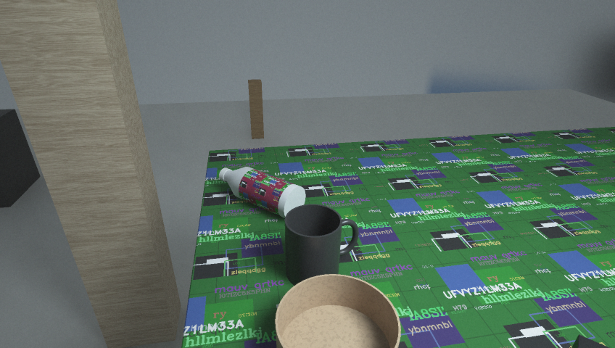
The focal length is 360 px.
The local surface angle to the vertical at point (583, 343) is 90°.
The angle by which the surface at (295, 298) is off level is 89°.
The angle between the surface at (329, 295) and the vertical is 1°.
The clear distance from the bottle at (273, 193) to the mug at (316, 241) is 3.5 inches.
